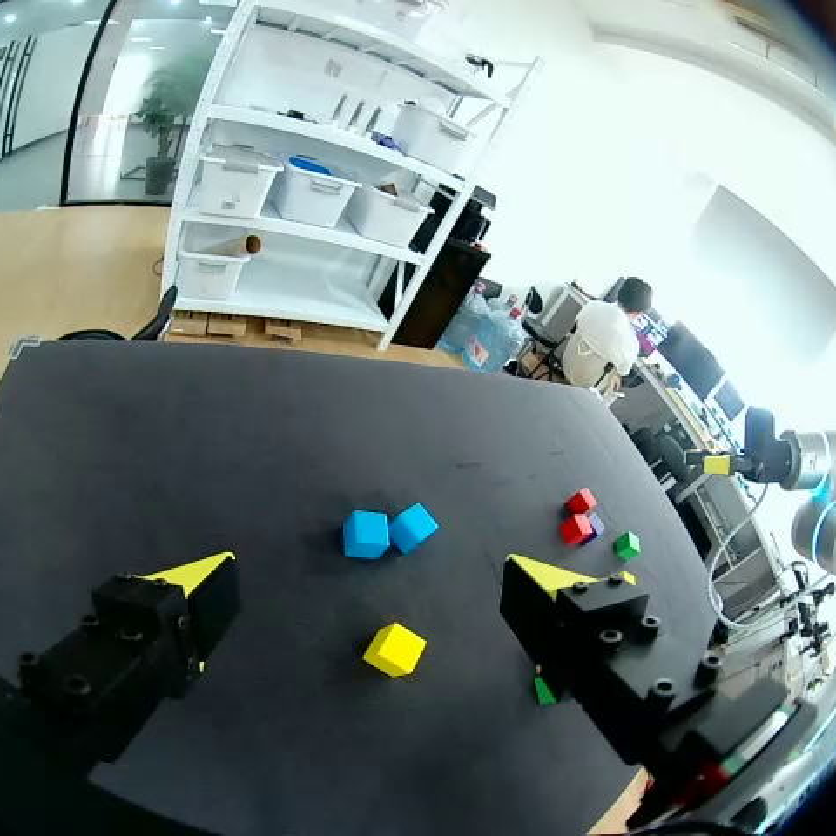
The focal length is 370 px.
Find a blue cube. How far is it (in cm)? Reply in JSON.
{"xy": [364, 526], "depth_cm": 28.9}
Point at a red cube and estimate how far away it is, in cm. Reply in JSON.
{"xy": [573, 530], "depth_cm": 40.7}
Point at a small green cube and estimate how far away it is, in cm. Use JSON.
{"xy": [627, 547], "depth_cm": 42.8}
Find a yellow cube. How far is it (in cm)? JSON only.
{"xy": [396, 648], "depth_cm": 22.8}
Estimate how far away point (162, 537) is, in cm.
23.8
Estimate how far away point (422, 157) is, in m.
1.172
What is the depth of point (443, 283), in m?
1.808
